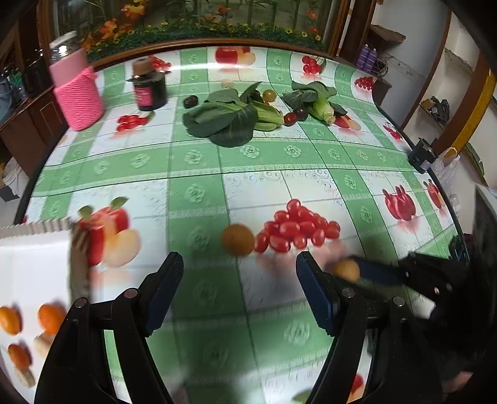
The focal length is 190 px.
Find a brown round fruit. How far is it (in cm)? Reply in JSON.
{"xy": [237, 237], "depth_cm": 16.8}
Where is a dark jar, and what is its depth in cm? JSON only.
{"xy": [151, 96], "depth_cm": 24.9}
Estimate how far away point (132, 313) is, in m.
0.059
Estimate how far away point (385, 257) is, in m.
0.169
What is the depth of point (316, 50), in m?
0.898
